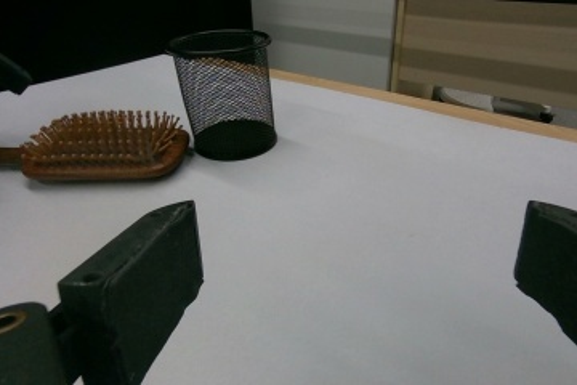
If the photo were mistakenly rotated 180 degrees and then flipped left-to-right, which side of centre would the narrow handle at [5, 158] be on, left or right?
left

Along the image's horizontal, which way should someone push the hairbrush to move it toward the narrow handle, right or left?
left

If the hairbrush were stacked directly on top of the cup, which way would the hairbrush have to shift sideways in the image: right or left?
right

